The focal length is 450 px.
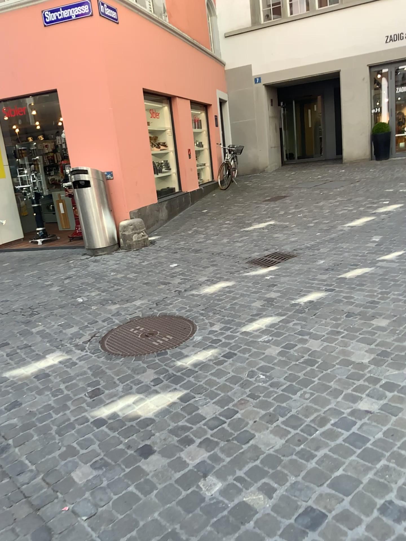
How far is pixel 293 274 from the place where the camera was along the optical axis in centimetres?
446

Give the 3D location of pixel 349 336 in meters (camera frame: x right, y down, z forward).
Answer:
(0.96, 0.44, 2.97)

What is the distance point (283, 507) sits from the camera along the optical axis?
170cm

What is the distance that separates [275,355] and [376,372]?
63 centimetres

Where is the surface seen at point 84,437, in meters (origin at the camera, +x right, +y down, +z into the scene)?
(-0.61, 0.87, 2.31)

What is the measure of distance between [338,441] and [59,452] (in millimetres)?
1339

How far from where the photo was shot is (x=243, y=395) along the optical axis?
8.16 ft

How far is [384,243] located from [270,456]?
359 cm

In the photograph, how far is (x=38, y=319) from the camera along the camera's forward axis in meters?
4.23

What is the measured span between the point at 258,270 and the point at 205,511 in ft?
10.6

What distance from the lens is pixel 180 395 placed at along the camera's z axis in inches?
102

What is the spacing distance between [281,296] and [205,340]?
38.9 inches

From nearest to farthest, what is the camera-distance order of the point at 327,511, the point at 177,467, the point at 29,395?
1. the point at 327,511
2. the point at 177,467
3. the point at 29,395

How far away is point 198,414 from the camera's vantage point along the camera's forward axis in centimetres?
238

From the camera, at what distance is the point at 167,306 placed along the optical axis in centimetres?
410

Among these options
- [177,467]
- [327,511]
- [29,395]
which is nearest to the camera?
[327,511]

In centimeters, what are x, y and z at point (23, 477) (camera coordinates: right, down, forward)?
(-84, 97, 209)

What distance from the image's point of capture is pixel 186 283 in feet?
15.5

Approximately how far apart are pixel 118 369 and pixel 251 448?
1241 millimetres

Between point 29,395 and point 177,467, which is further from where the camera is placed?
point 29,395

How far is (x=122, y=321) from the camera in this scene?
3873 millimetres

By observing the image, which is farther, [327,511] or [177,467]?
[177,467]
